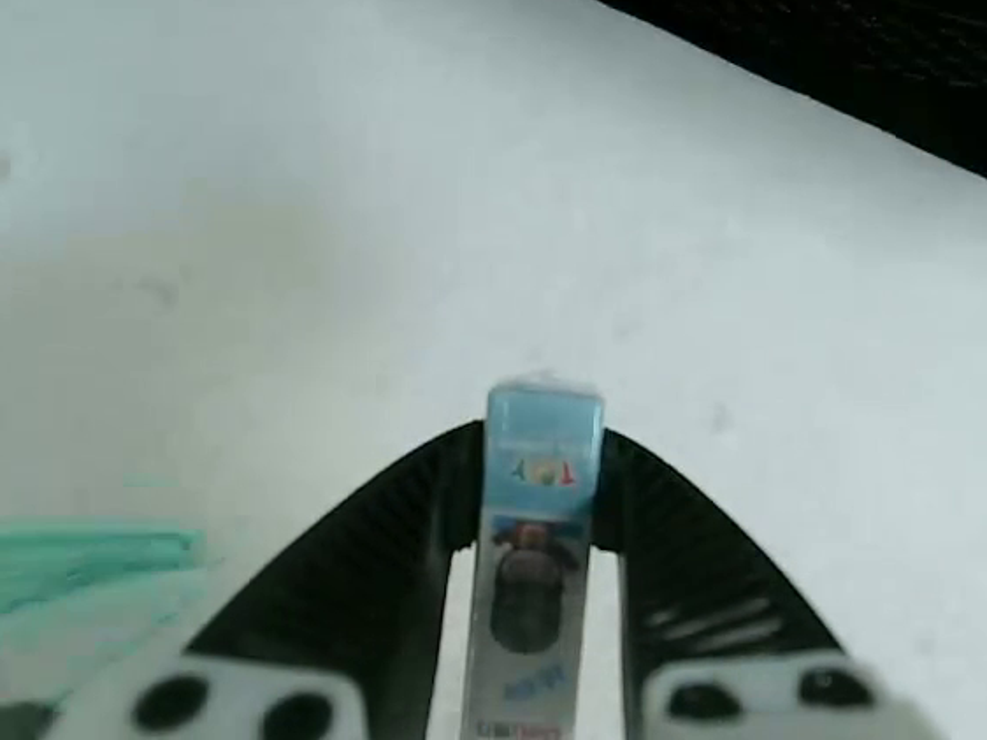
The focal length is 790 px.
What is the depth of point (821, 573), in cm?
30.1
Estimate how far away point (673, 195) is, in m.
0.342
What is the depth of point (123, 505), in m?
0.284
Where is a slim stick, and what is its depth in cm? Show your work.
Location: (540, 422)
Endpoints: (477, 559), (587, 567)
Size in pixels = √((587 - 477)² + (567 - 559)²) = 110 px
Physical size ≈ 1.8 cm
Depth = focal length × physical size / size in pixels = 790 × 1.8 / 110 = 12.9 cm
